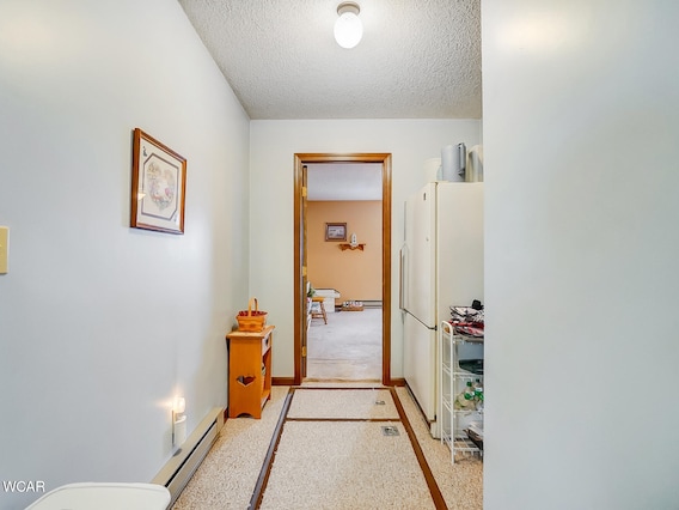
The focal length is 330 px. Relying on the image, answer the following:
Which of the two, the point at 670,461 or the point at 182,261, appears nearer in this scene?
the point at 670,461

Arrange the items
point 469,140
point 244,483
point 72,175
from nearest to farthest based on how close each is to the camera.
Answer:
1. point 72,175
2. point 244,483
3. point 469,140

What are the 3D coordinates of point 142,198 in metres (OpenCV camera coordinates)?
(-0.83, -0.24, 1.39)

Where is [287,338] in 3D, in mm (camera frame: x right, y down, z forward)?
(-500, 799, 3151)

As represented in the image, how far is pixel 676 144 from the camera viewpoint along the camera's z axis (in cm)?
49

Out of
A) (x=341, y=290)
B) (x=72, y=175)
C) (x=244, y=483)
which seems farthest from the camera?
(x=341, y=290)

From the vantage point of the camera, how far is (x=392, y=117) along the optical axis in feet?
10.2

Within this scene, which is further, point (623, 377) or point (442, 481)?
point (442, 481)

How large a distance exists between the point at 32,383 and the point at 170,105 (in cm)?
133

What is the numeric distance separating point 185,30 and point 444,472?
9.26 feet

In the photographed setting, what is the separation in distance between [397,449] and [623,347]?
181 cm

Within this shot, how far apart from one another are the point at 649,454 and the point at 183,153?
2.05 metres

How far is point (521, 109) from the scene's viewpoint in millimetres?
913

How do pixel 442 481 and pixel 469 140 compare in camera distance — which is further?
pixel 469 140

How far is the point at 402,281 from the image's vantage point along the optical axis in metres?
3.05

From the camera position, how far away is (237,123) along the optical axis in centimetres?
277

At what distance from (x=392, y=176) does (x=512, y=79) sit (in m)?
2.19

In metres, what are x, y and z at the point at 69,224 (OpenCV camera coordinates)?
(-0.83, -0.09, 1.00)

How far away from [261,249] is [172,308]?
1537 mm

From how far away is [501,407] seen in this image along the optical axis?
102 centimetres

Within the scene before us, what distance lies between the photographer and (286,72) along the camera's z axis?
2.35 metres

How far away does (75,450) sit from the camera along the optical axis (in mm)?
1039

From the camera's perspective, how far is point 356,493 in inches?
65.3
